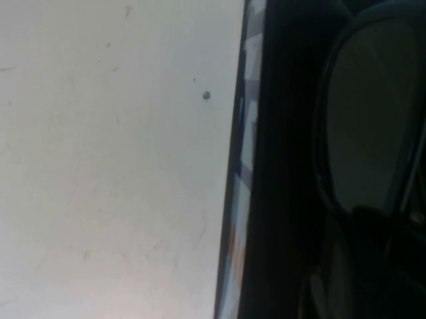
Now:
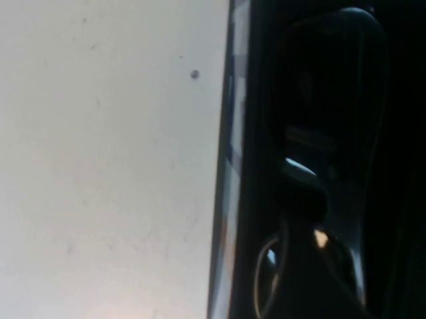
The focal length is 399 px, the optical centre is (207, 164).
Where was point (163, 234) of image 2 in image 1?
[173, 243]
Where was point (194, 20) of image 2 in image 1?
[207, 46]
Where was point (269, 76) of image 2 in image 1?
[275, 98]
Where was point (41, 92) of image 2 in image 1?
[65, 109]
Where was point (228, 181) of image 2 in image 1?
[235, 193]
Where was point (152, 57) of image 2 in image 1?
[167, 79]
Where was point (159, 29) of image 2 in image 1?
[175, 54]
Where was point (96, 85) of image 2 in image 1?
[115, 103]
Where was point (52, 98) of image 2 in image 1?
[74, 115]
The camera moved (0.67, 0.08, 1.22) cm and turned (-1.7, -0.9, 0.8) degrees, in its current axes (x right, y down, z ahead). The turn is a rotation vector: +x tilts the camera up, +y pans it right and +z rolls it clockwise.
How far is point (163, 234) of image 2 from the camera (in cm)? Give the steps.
Same point in image 1: (173, 243)
Lens distortion: small
Corrected for the turn = (173, 243) rotated by (1.7, 0.9, -0.8) degrees = (180, 231)
Disparity in x = 180 - 163 = 17 px
Pixels from centre = 180 - 207 = -27 px
Depth = (focal length * move right - pixels from centre * move ahead) / disparity = (399 * 0.67 - (-27) * 1.22) / 17 = (267.33 - (-32.94)) / 17 = 300.27 / 17 = 17.7 cm
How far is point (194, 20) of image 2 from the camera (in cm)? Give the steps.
Same point in image 1: (207, 46)
Lens distortion: small
Corrected for the turn = (207, 46) rotated by (1.7, 0.9, -0.8) degrees = (212, 33)
Disparity in x = 212 - 194 = 18 px
Pixels from centre = 212 - 207 = 5 px
Depth = (focal length * move right - pixels from centre * move ahead) / disparity = (399 * 0.67 - 5 * 1.22) / 18 = (267.33 - 6.1) / 18 = 261.23 / 18 = 14.5 cm
